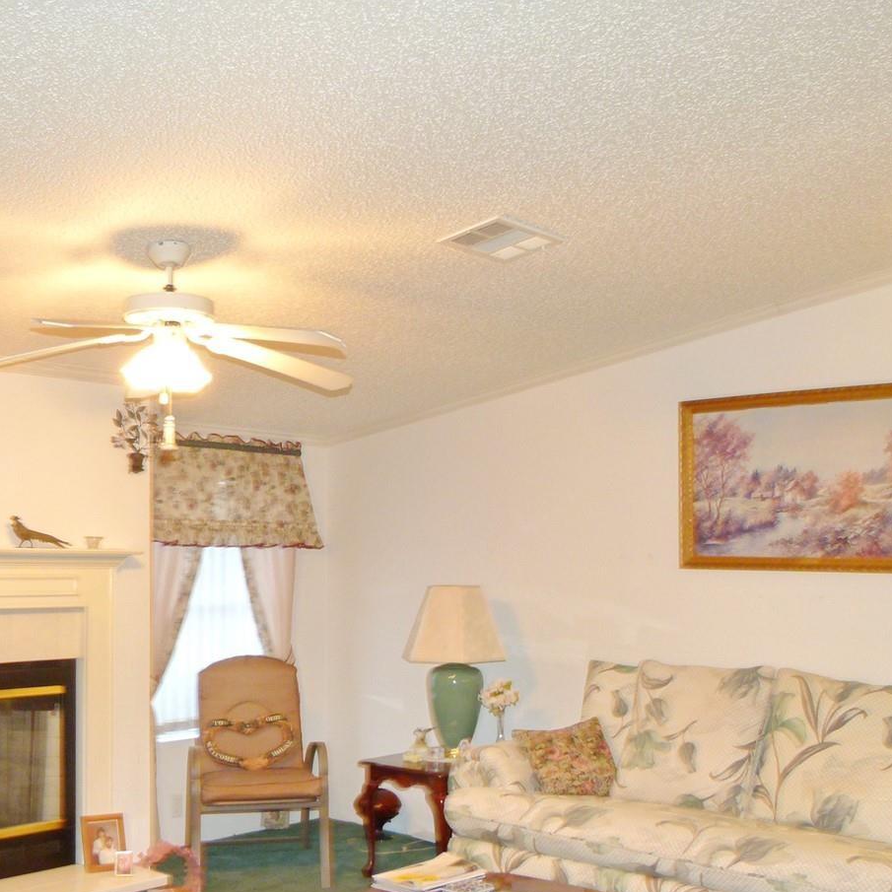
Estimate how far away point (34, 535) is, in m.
4.520
